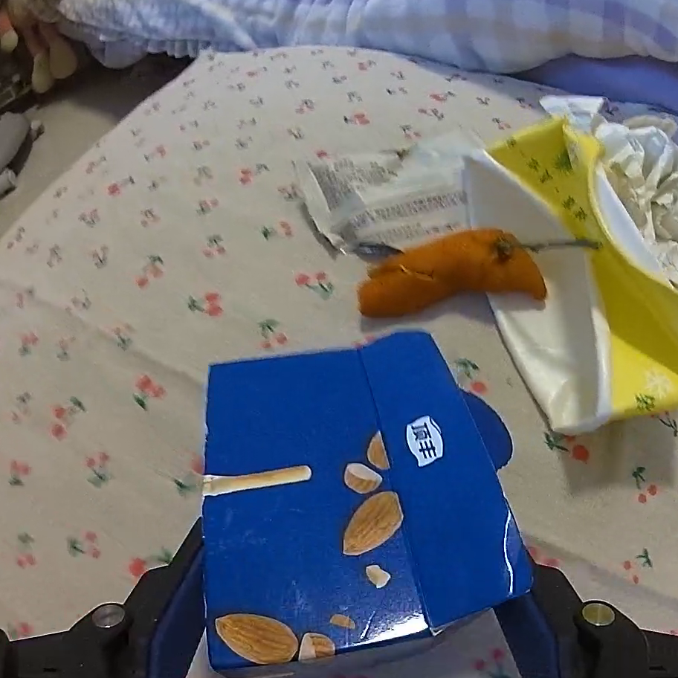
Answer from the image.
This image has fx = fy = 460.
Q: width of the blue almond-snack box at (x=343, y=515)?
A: My estimate is 6.3 cm.
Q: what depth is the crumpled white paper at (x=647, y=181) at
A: Around 16.5 cm.
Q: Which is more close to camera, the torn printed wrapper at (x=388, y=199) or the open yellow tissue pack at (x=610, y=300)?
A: The open yellow tissue pack.
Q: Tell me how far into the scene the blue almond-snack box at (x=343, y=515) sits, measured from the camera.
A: Maybe 9.0 cm.
